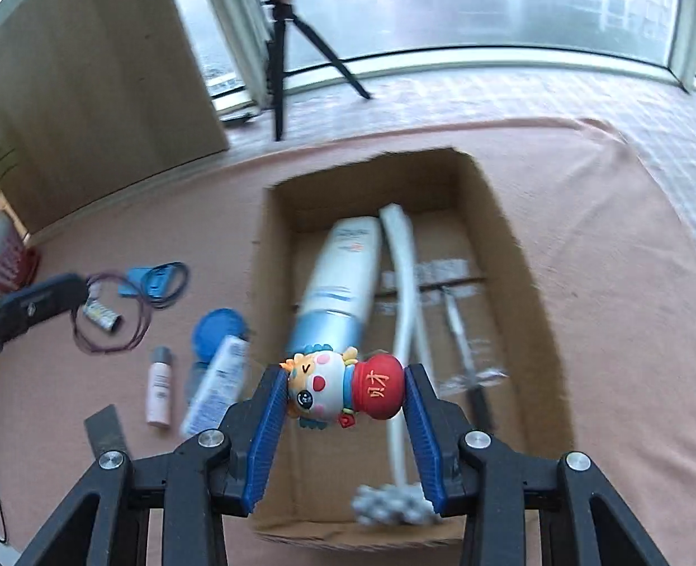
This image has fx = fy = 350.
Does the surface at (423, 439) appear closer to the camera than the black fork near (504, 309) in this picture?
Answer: I don't see any black fork in this image.
Where in the image can you see a white bottle?
Answer: (342, 277)
What's the length of the vector from the open box near (510, 255) to the surface at (416, 509)? No need to be exact.
Answer: ~162 millimetres
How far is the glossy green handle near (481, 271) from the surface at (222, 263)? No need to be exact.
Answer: I don't see any glossy green handle in this image.
Find a white tube and give the pixel.
Answer: (406, 299)
Give a pixel on a small doll, and its distance along the optical axis in mm.
Answer: (342, 387), 114 millimetres
